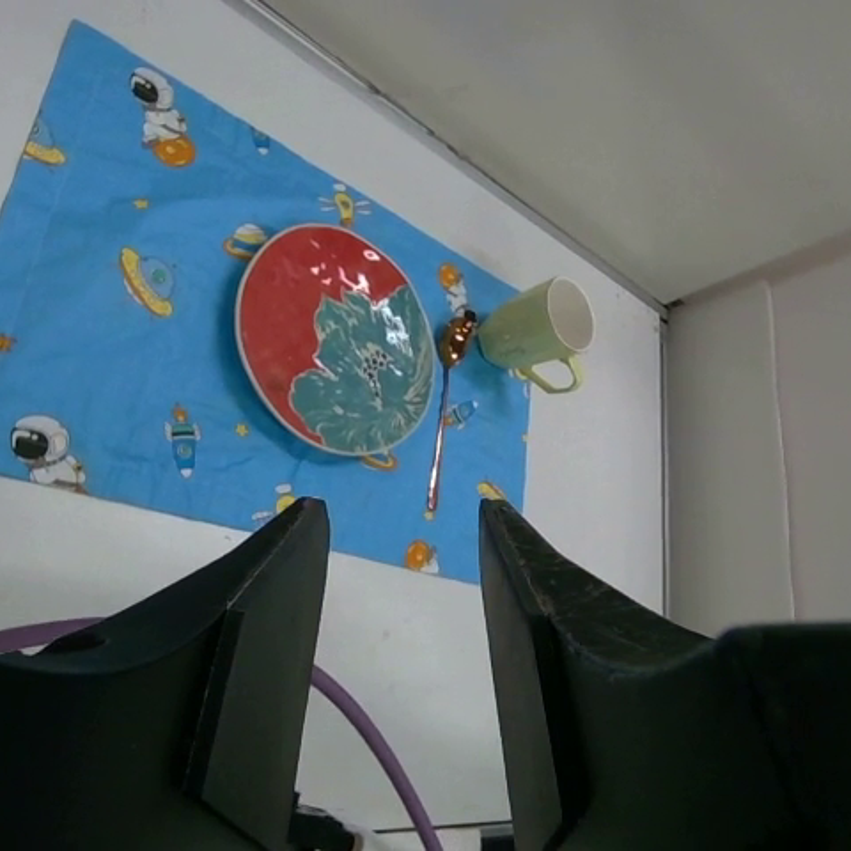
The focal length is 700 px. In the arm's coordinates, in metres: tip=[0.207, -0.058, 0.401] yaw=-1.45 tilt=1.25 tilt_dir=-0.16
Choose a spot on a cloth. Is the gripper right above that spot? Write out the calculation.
Cloth: at (93, 376)
Where the gripper would land: (12, 582)
Gap right in the picture ~ 0.032 m
Gap up in the picture ~ 0.146 m
Picture right, in the arm's axes = (cos(yaw), sin(yaw)) = (cos(-1.45), sin(-1.45)) = (0.121, -0.993)
Picture up, in the arm's axes = (-sin(yaw), cos(yaw)) = (0.993, 0.121)
Move = gap right * picture right + gap up * picture up = 0.032 * (0.121, -0.993) + 0.146 * (0.993, 0.121) = (0.149, -0.014) m
Goal = tip + move = (0.207, -0.058) + (0.149, -0.014) = (0.356, -0.072) m
Distance to move = sqrt(0.149**2 + (-0.014)**2) = 0.150 m
Lined up (within 0.02 m)? 0.150 >= 0.02, so no
